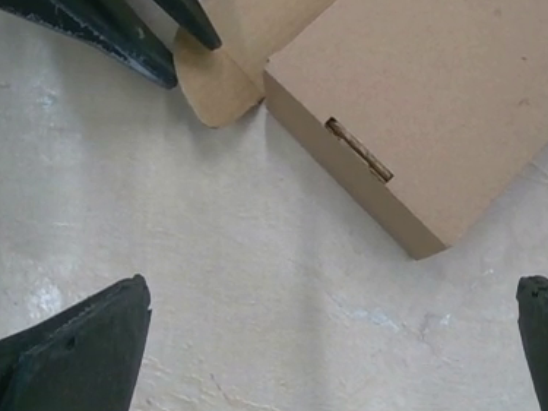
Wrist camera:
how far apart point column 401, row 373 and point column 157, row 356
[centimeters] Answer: My estimate is 9.7 cm.
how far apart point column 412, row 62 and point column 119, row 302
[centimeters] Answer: My estimate is 13.9 cm.
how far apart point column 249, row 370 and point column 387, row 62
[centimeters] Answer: My estimate is 13.2 cm.
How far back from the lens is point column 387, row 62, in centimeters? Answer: 22.1 cm, roughly.
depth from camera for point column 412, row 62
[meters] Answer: Maybe 0.221 m.
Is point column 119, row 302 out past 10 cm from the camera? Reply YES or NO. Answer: YES
